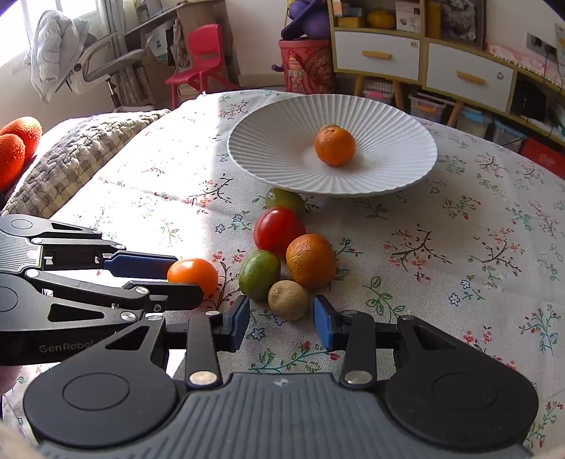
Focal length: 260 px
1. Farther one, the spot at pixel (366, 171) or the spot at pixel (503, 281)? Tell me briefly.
That would be the spot at pixel (366, 171).
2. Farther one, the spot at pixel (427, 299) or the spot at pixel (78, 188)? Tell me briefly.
That would be the spot at pixel (78, 188).
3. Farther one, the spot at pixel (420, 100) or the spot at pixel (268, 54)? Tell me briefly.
That would be the spot at pixel (268, 54).
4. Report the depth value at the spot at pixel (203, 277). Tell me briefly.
170 millimetres.
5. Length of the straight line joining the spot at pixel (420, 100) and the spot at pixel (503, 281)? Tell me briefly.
Roughly 1065 millimetres in a straight line.
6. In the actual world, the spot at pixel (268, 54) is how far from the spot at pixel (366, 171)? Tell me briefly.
roughly 1527 millimetres
